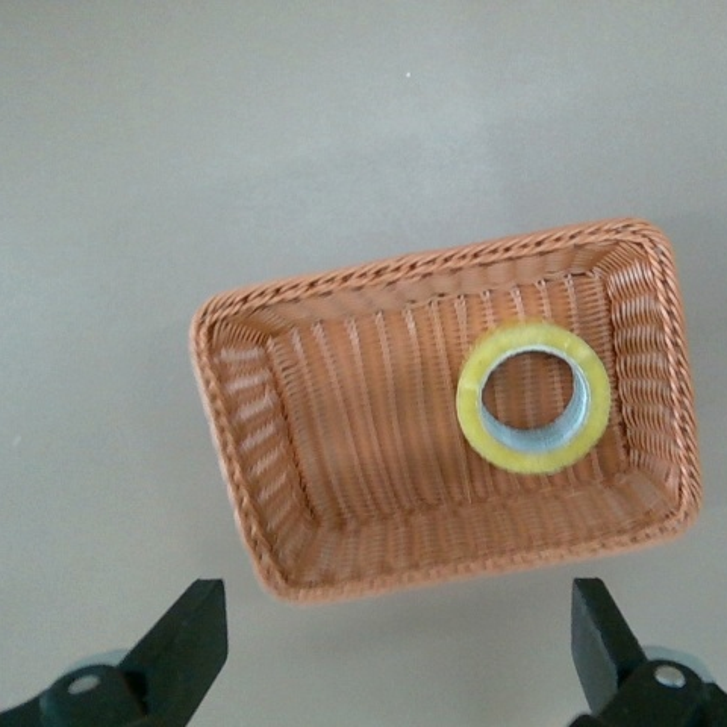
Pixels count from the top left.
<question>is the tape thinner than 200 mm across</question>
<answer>Yes.</answer>
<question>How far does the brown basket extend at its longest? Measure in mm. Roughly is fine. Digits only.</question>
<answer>340</answer>
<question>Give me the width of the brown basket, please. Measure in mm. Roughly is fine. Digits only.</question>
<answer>241</answer>
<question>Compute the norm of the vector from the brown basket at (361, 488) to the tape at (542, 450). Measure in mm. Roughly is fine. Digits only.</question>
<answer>157</answer>
